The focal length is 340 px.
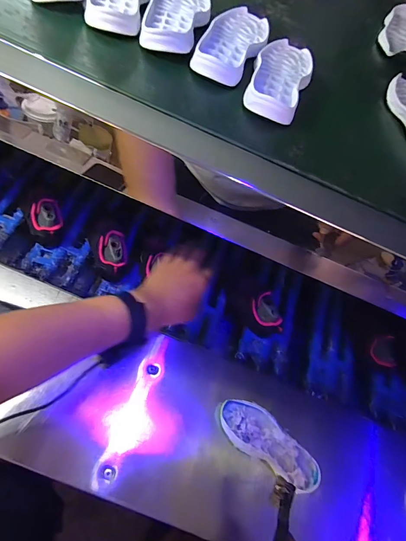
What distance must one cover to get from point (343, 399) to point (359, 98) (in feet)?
1.710

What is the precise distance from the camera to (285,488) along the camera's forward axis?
1.349 ft

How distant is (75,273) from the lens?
63.5cm

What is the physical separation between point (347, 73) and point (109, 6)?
0.322 m

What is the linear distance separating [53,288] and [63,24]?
1.220 feet

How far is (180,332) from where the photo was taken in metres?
0.629

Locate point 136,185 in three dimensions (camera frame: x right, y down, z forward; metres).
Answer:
(-0.103, -0.133, 0.536)

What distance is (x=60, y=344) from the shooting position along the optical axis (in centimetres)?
38.5

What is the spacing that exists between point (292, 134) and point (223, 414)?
408 millimetres

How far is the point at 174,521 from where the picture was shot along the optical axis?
1.537 feet

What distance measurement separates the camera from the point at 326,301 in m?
0.754

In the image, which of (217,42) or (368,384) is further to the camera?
(368,384)

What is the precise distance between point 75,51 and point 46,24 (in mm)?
45

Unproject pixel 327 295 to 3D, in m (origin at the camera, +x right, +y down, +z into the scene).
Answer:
(0.276, 0.055, 0.759)

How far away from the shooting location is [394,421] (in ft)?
2.175

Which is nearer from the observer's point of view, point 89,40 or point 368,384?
point 89,40

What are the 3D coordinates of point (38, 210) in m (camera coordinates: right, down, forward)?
(-0.291, -0.105, 0.608)

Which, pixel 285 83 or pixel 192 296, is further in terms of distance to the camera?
pixel 192 296

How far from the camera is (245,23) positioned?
45.3 cm

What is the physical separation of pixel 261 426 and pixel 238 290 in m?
0.259

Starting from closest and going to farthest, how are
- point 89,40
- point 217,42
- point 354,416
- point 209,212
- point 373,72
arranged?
point 89,40, point 217,42, point 373,72, point 354,416, point 209,212

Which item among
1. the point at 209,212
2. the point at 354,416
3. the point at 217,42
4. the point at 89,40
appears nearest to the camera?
the point at 89,40

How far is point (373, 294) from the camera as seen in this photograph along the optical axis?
76.6 centimetres
